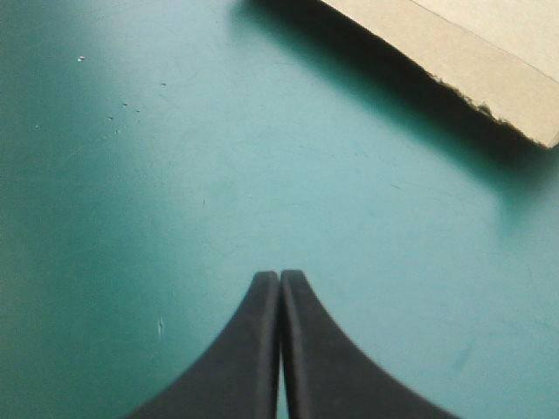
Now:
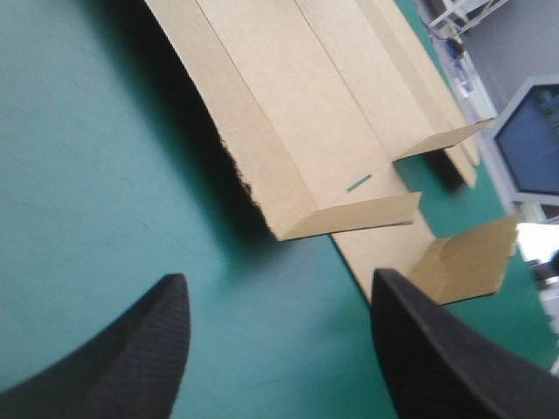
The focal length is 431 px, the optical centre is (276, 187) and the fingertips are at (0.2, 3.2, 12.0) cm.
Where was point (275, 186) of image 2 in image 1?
[516, 94]
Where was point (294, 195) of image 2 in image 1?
[544, 94]
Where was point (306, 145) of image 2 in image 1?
[533, 37]
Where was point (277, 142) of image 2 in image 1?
[495, 51]
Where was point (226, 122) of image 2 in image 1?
[429, 57]
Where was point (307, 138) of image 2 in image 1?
[532, 28]
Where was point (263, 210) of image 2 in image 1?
[513, 124]
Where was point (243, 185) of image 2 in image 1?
[477, 109]
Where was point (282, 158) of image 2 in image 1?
[509, 63]
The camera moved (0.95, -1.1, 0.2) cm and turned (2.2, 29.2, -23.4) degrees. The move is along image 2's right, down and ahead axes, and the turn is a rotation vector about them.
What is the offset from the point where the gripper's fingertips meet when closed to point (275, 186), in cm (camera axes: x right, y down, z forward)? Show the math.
In image 1: (516, 94)
Lens distortion: small, but the parallax is too slight for a reliable depth
Estimated depth ≈ 30.2 cm
Right of the camera = (x - centre x) * depth / focal length = (275 - 276) * 30.2 / 431 = -0.1 cm
Down from the camera = (y - centre y) * depth / focal length = (186 - 187) * 30.2 / 431 = -0.1 cm
From the fingertips = (right, down, depth) - fingertips = (-0.1, -0.1, 30.2) - (0.2, 3.2, 12.0) = (-0.3, -3.3, 18.2) cm
Would closing now pinch that exact spot? no
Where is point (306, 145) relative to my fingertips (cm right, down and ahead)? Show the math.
In image 1: (533, 37)
Lens distortion: small, but the parallax is too slight for a reliable depth
Estimated depth ≈ 37.2 cm
Right of the camera = (x - centre x) * depth / focal length = (306 - 276) * 37.2 / 431 = 2.6 cm
Down from the camera = (y - centre y) * depth / focal length = (145 - 187) * 37.2 / 431 = -3.6 cm
From the fingertips = (right, down, depth) - fingertips = (2.6, -3.6, 37.2) - (0.2, 3.2, 12.0) = (2.4, -6.8, 25.2) cm
Would closing now pinch that exact spot? no
